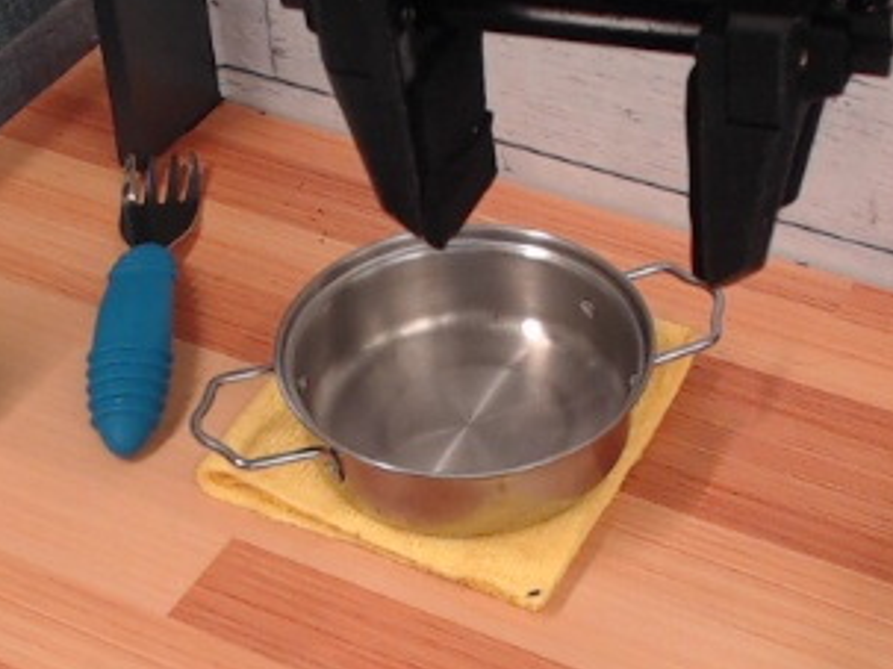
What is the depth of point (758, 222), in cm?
28.1
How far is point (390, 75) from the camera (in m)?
0.285
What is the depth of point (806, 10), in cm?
25.4
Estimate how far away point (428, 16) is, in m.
0.286
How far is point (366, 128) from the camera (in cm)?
29.5
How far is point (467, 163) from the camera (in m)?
0.317
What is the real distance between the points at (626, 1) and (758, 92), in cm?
2.6
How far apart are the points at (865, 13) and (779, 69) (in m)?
0.015
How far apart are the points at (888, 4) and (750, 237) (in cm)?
4.3
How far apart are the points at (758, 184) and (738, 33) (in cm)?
2.7
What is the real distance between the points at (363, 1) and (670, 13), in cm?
4.7
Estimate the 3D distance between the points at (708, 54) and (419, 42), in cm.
5.0
